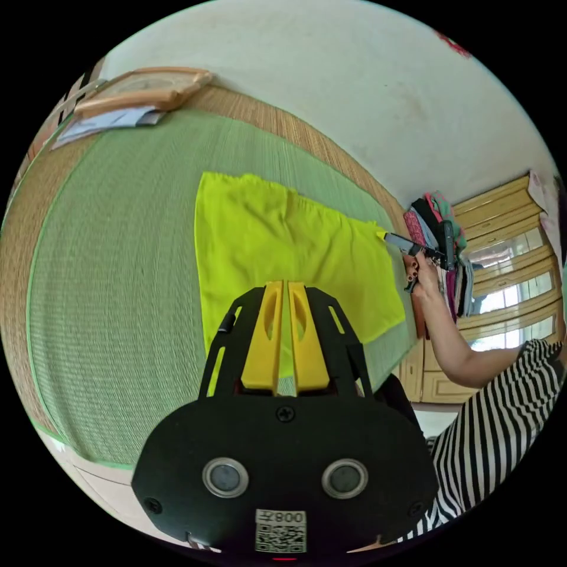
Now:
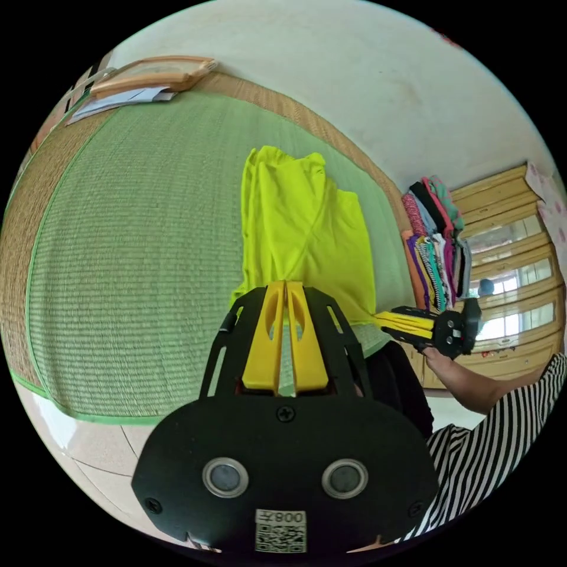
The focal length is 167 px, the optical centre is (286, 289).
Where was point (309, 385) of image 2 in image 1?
on the gripper
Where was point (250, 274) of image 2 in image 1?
hidden
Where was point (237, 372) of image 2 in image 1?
on the gripper
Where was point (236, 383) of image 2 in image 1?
on the gripper
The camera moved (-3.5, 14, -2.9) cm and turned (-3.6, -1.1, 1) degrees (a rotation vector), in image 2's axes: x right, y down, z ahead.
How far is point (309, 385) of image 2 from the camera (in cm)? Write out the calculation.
Same point in image 1: it moves with the camera, so can't triangulate
Estimated depth ≈ 6.2 cm
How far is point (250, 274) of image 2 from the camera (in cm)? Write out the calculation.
Same point in image 1: hidden, so can't triangulate
Estimated depth ≈ 24.6 cm
